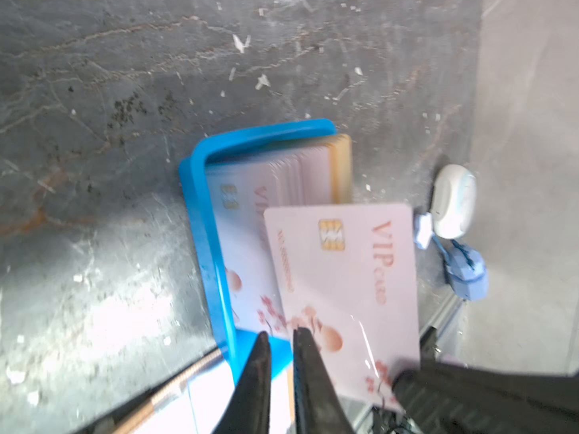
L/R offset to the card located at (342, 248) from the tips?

2.1 cm right

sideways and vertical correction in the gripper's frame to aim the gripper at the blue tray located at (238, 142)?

2.0 cm left, 5.5 cm up

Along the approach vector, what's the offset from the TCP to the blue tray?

Roughly 5.3 cm

